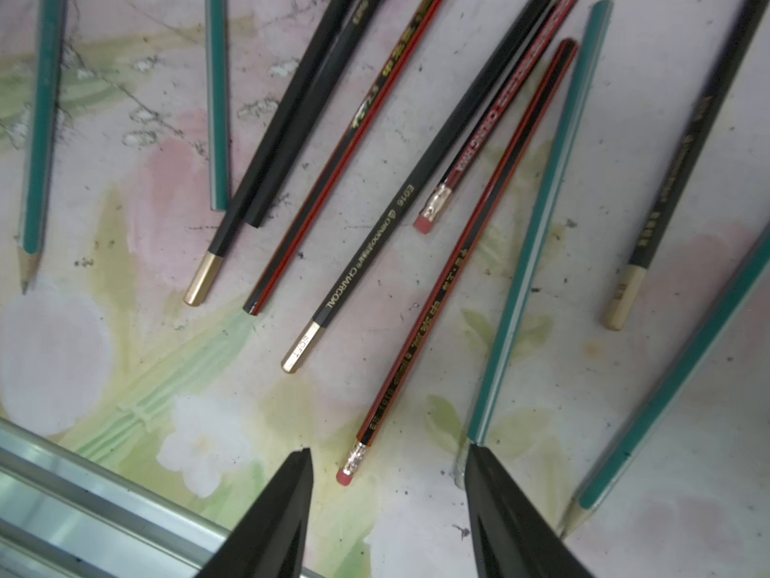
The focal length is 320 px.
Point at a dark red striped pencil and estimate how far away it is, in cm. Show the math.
Pixel: (565, 55)
Edge pixels: (342, 484), (572, 40)
Apparent span = √((572 − 342)² + (484 − 40)²) = 500 px
Actual span ≈ 19.6 cm
Distance = focal length × actual span ÷ apparent span = 320 × 19.6 ÷ 500 = 12.5 cm
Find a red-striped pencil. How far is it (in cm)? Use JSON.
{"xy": [449, 185], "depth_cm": 13.2}
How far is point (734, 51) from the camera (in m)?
0.123
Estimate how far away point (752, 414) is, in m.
0.132
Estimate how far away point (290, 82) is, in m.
0.135
